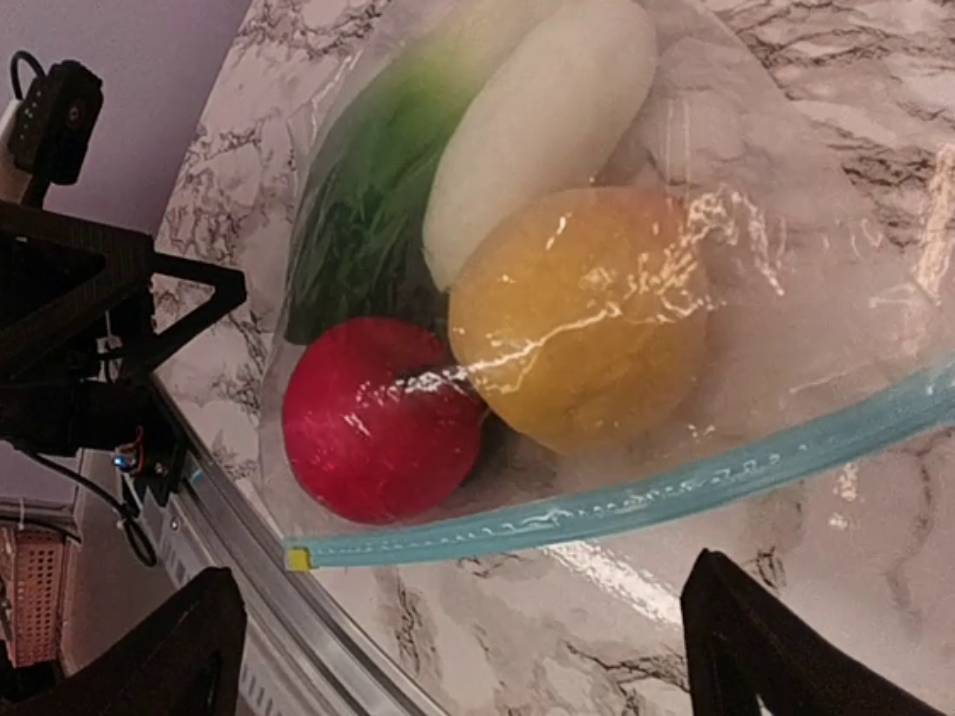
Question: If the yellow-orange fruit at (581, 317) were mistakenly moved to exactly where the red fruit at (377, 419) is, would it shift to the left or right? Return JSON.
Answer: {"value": "left"}

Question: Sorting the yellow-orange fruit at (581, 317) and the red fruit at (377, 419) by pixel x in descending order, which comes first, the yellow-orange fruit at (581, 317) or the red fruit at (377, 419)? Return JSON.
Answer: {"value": "the yellow-orange fruit"}

